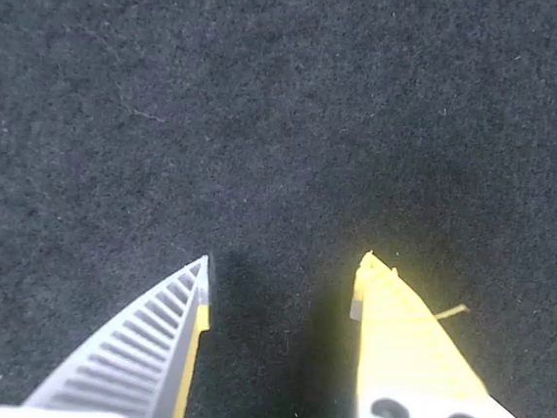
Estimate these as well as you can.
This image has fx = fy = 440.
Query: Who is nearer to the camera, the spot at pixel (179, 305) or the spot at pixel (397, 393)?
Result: the spot at pixel (397, 393)
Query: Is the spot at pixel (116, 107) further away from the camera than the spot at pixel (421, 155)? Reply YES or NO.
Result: NO
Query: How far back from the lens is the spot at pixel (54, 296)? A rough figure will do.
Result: 0.13 metres
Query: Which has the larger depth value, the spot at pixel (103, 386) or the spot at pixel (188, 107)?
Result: the spot at pixel (188, 107)
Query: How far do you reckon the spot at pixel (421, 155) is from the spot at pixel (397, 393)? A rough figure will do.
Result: 0.10 metres
